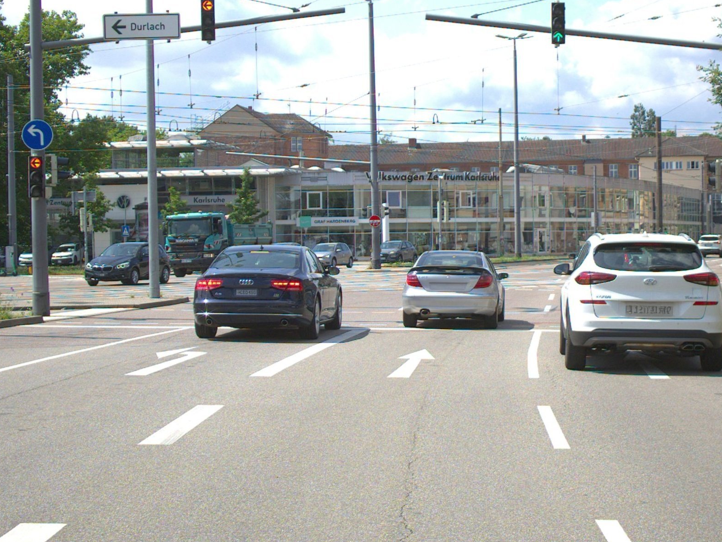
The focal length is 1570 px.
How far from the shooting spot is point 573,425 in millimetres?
13321

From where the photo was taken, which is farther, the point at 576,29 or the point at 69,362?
the point at 576,29

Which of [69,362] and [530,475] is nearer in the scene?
[530,475]

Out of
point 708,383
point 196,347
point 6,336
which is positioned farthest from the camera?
point 6,336

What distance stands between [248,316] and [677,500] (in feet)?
47.4

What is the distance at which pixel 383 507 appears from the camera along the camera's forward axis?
9.14m

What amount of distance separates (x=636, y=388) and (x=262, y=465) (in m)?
6.91

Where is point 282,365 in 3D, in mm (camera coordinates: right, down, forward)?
(-958, 1139, 19089)

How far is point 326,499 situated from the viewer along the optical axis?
947 cm

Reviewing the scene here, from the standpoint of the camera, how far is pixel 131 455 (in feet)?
36.6

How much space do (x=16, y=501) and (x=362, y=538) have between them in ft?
7.53

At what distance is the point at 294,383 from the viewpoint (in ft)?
55.4

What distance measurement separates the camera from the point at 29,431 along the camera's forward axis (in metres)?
12.5

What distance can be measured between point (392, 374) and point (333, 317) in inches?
256

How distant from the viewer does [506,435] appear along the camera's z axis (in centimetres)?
1268

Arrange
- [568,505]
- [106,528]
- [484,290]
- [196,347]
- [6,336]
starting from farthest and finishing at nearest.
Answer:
[484,290]
[6,336]
[196,347]
[568,505]
[106,528]

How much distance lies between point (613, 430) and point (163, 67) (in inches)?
1053

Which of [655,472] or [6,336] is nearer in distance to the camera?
[655,472]

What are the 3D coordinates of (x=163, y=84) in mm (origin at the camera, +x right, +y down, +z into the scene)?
(-4805, -4500, 38358)

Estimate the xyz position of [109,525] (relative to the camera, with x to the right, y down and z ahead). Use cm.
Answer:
(-136, 137, 854)

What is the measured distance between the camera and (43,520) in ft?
28.3

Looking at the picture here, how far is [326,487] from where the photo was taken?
32.3ft

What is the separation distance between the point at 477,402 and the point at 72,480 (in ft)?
19.0
